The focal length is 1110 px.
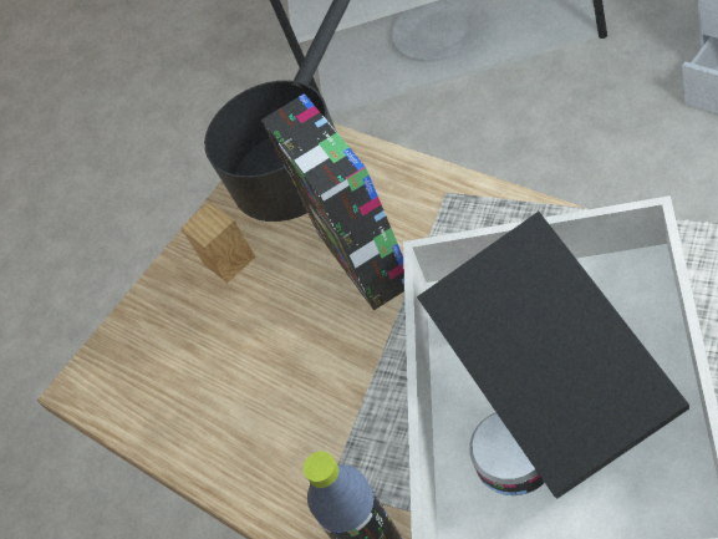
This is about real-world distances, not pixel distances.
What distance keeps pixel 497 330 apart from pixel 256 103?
552 millimetres

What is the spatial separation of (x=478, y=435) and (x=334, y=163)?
0.323 metres

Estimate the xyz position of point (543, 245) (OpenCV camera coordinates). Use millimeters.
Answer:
(189, -24, 1149)

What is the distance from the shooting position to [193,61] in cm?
290.5

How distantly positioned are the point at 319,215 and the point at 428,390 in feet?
0.771

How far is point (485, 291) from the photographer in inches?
45.36

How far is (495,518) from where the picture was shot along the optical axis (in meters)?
1.142

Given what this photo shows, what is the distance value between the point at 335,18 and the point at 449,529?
2.355 ft

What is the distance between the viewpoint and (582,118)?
94.98 inches

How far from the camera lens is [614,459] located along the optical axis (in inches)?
43.40

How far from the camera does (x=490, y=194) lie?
1397 mm

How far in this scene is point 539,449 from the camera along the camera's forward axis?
1.096 metres

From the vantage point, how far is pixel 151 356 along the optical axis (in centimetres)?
139.6

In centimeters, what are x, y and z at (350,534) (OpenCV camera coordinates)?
(-0.8, 25.0, 106.2)

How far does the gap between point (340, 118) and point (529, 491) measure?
1606 millimetres

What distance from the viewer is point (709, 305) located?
1220 mm

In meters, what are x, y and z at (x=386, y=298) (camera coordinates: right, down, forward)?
(0.033, 0.034, 1.335)
